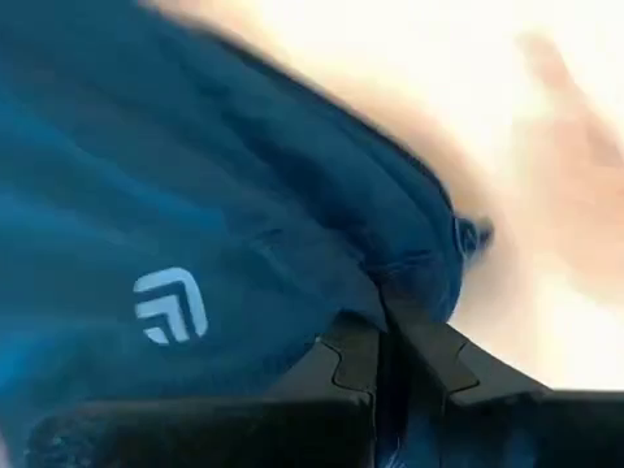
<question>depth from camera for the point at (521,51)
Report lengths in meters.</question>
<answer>around 0.140 m</answer>
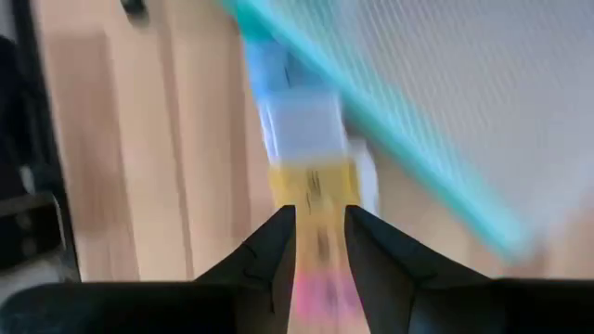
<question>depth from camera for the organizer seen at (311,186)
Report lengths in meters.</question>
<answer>around 0.154 m</answer>
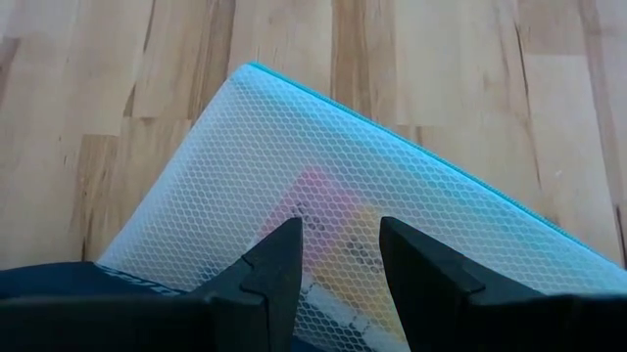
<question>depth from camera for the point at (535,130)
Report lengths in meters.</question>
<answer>around 0.207 m</answer>
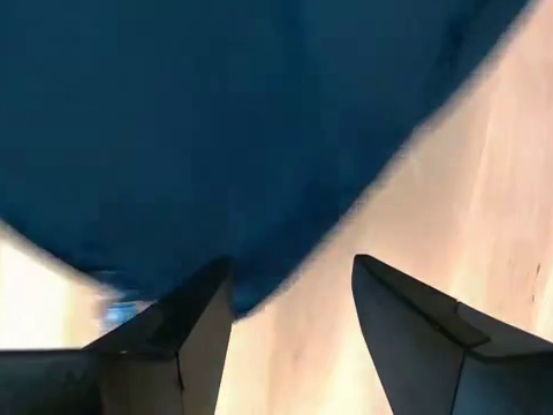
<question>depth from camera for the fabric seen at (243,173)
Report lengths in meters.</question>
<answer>around 0.190 m</answer>
